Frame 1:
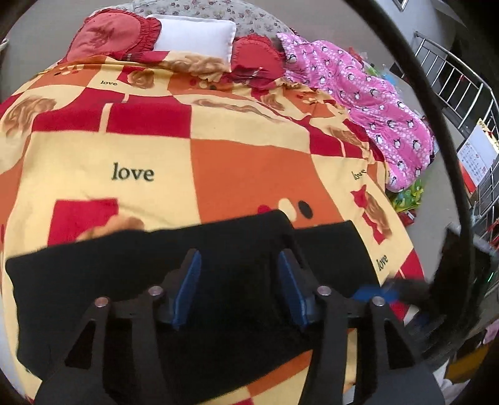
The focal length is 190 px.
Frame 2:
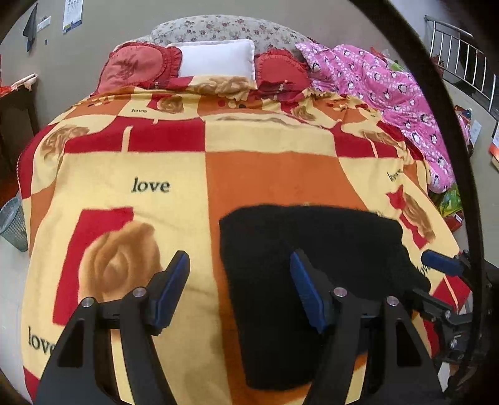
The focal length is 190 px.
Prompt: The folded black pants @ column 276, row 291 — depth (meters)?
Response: 0.119 metres

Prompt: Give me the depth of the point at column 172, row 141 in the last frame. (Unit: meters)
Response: 0.265 metres

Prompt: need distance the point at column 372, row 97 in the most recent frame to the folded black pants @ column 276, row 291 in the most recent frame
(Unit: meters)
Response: 1.224 metres

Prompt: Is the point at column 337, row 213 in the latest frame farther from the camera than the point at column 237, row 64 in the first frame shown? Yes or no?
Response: no

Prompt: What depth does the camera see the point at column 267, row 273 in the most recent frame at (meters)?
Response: 0.129 metres

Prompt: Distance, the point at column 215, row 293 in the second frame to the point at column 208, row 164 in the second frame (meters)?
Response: 0.174 metres

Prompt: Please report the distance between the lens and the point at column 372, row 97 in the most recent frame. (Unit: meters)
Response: 0.800 metres

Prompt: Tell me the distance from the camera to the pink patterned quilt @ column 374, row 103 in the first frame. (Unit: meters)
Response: 0.757 metres

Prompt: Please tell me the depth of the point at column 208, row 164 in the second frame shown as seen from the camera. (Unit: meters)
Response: 0.266 metres

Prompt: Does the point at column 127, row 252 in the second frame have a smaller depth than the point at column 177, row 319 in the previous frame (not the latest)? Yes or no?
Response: no

